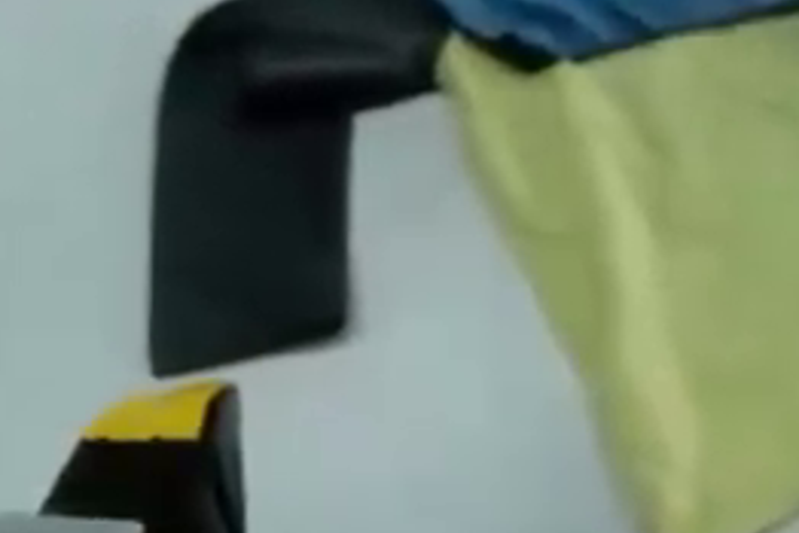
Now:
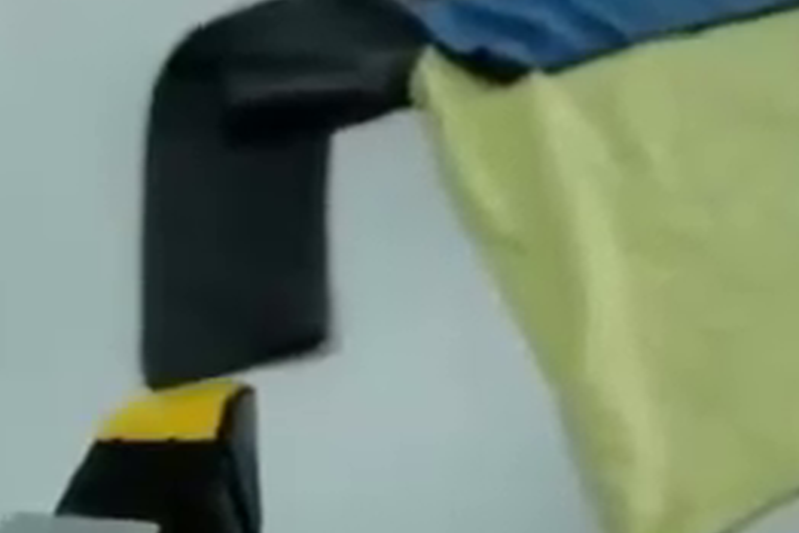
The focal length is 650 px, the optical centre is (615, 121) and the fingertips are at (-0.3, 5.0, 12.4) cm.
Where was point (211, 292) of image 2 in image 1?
[224, 277]
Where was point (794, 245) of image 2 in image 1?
out of view
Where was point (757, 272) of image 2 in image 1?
[788, 269]
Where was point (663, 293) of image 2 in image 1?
[694, 288]
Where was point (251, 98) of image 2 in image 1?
[271, 78]
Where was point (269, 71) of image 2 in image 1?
[291, 51]
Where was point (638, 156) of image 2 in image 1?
[667, 149]
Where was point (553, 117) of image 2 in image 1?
[581, 106]
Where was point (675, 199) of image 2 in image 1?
[704, 193]
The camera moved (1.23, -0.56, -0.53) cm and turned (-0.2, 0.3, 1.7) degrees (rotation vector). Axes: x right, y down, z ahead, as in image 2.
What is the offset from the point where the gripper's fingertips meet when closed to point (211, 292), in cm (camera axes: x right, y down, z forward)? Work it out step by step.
In image 1: (224, 277)
Lens distortion: too large to triangulate
Depth: about 21.9 cm
Right of the camera: about -16.4 cm
Down from the camera: about 6.9 cm
From the fingertips = (right, down, depth) - fingertips = (-16.4, 6.9, 21.9) - (-0.3, 5.0, 12.4) = (-16.1, 1.9, 9.5) cm
Between the fingers? no
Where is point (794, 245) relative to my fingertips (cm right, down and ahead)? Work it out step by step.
In image 1: out of view, so can't triangulate
Depth: about 27.8 cm
Right of the camera: about 8.0 cm
Down from the camera: about 5.5 cm
From the fingertips = (right, down, depth) - fingertips = (8.0, 5.5, 27.8) - (-0.3, 5.0, 12.4) = (8.3, 0.5, 15.4) cm
Between the fingers? no
